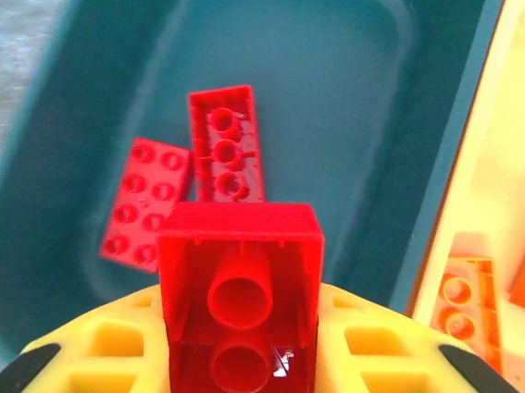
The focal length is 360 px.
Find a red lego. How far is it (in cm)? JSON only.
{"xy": [157, 170], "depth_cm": 18.4}
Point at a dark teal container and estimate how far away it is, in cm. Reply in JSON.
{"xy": [359, 45], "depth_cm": 19.8}
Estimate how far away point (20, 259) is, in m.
0.162
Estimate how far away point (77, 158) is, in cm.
18.2
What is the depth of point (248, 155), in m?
0.179
